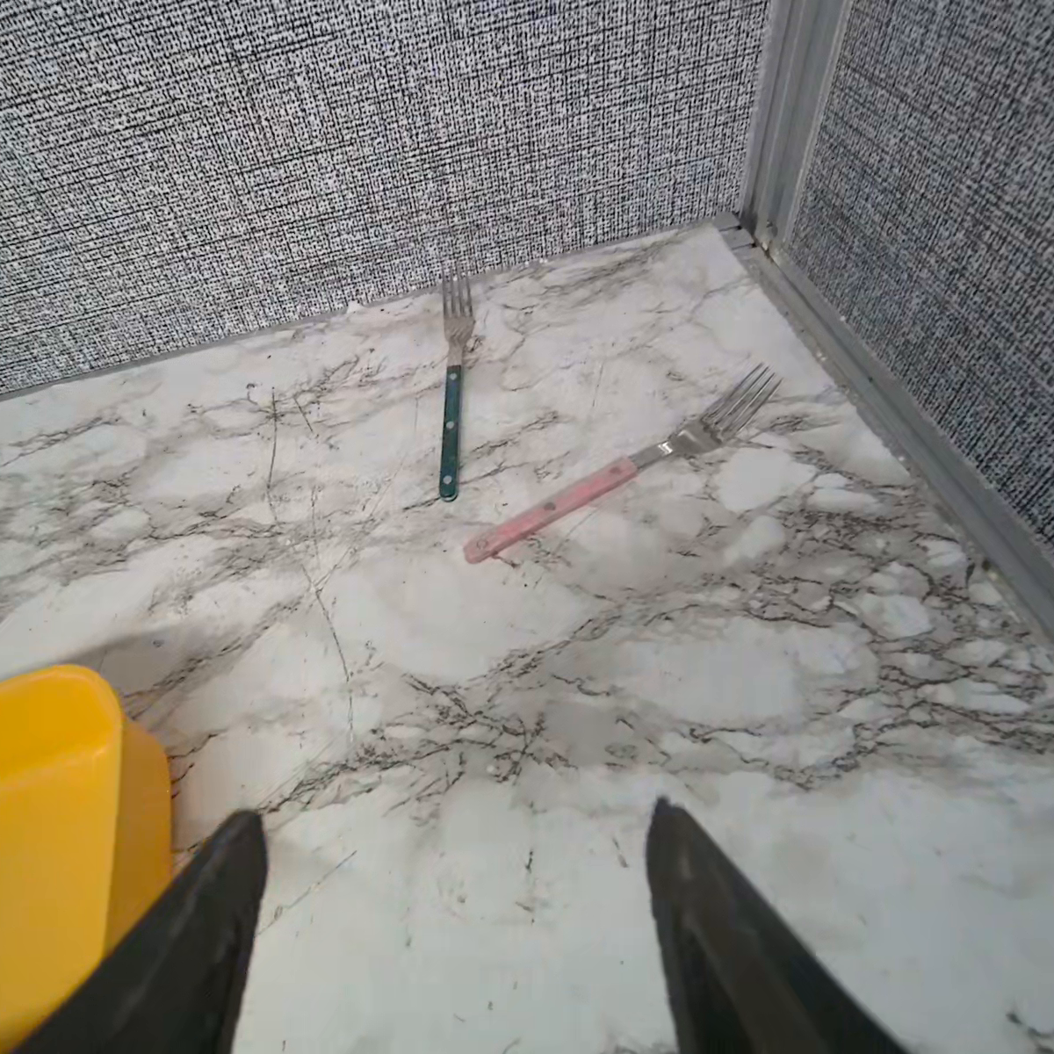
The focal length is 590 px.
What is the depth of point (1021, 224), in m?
0.33
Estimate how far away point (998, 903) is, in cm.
22.5
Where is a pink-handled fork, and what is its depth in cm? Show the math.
Pixel: (710, 429)
Opposite edges: (487, 558), (780, 381)
Apparent size = sqrt((780 - 487)**2 + (558 - 381)**2) = 342 px
Physical size ~ 23.1 cm
Distance from the camera = focal length * physical size / apparent size = 590 * 23.1 / 342 = 39.9 cm
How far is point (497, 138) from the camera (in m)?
0.50
